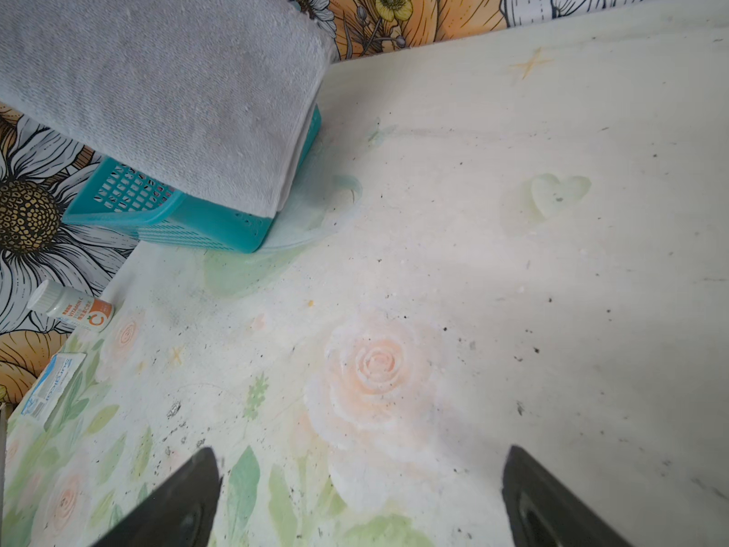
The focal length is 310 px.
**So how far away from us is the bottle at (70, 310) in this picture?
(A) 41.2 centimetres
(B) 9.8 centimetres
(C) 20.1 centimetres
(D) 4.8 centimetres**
(A)

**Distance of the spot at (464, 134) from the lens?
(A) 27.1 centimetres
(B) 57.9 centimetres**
(A)

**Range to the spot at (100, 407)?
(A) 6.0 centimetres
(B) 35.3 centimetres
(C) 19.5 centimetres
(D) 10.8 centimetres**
(B)

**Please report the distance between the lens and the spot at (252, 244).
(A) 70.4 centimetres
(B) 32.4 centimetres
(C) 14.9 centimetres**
(B)

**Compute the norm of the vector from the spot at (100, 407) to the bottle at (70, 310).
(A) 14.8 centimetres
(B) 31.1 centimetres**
(A)

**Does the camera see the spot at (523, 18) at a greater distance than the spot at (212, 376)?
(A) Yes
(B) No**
(A)

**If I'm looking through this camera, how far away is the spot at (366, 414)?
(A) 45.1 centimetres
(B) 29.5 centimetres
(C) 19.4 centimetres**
(C)

